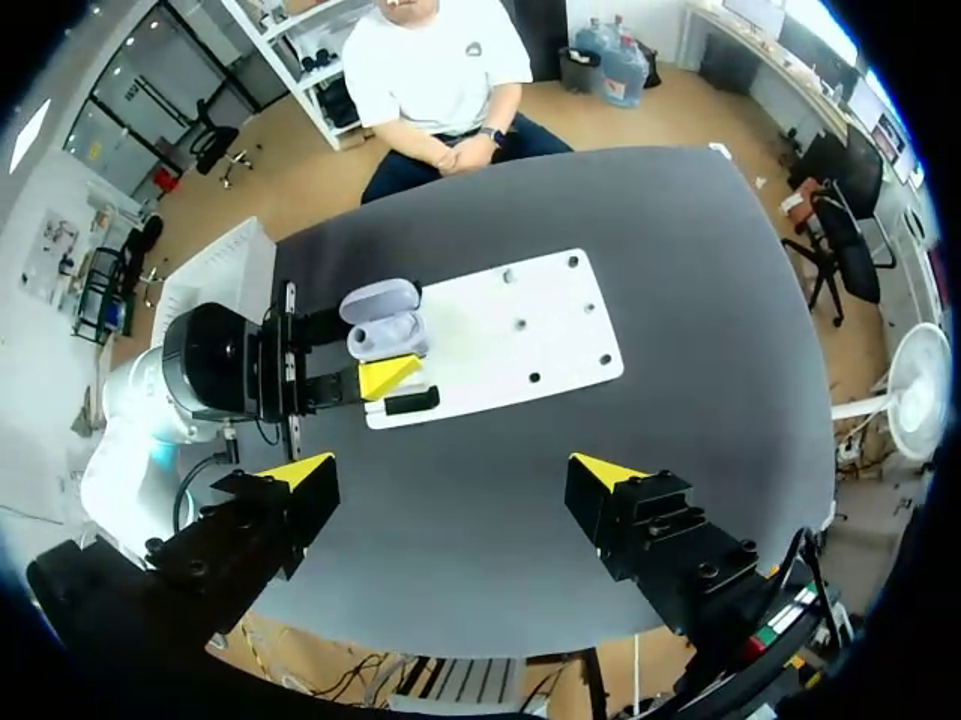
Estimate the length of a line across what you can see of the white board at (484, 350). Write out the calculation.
Actual span ≈ 16.0 cm
Endpoints: (466, 276), (499, 407)
Apparent span = √((499 − 466)² + (407 − 276)²) = 135 px
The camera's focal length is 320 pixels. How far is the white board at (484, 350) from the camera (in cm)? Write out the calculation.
Depth = focal length × actual span / apparent span = 320 × 16.0 / 135 = 37.9 cm
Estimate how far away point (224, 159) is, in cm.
220.2
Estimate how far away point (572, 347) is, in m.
0.33
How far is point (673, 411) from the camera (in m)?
0.30
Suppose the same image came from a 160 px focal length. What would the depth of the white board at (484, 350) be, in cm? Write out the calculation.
Depth = focal length × actual span / apparent span = 160 × 16.0 / 135 = 19.0 cm
